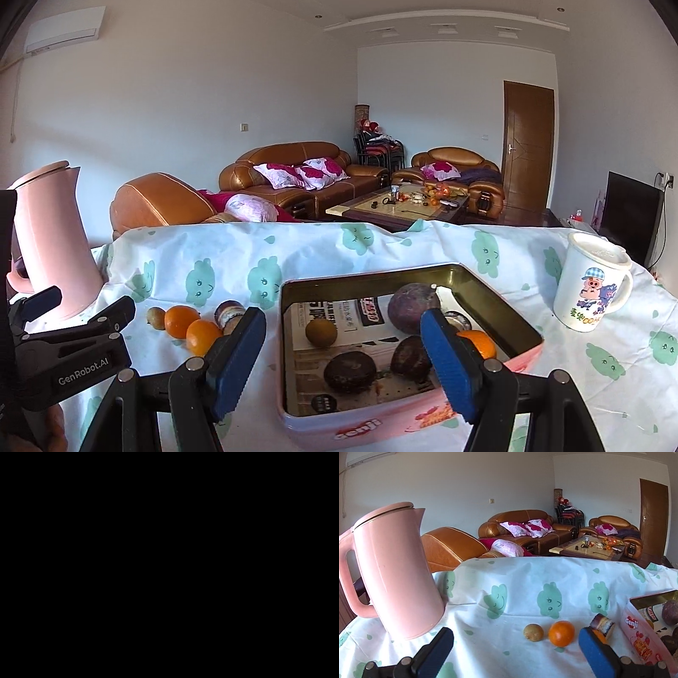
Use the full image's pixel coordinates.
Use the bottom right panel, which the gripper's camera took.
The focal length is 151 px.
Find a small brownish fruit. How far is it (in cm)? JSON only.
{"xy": [533, 632], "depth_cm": 19.2}
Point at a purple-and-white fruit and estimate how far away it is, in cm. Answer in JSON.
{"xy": [603, 623], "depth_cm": 17.5}
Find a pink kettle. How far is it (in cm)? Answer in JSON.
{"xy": [393, 569], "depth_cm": 16.9}
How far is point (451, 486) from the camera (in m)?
1.84
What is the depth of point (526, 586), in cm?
27.0
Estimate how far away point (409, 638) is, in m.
0.20
